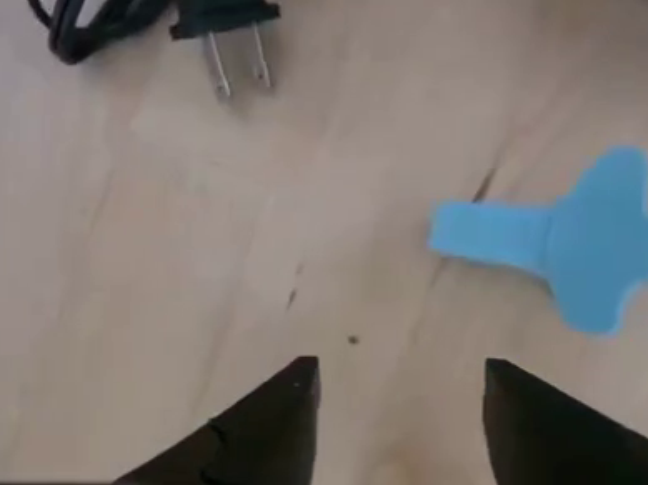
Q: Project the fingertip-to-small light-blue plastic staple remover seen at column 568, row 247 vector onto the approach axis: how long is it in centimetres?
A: 1.2 cm.
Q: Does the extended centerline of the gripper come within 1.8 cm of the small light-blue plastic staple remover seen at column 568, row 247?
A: No.
